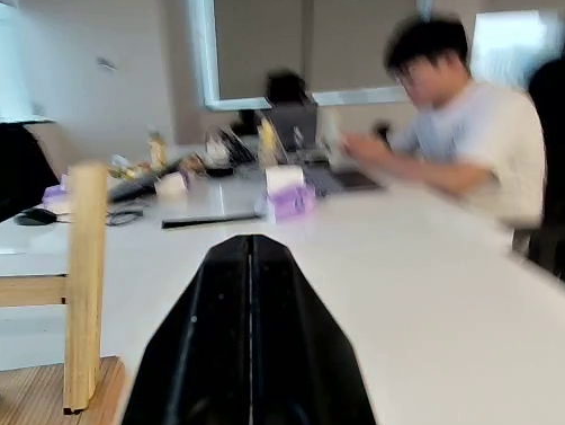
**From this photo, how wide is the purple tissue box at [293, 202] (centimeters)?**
6.6 cm

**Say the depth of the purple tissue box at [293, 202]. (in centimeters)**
77.8 cm

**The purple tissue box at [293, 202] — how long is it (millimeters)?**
114 mm

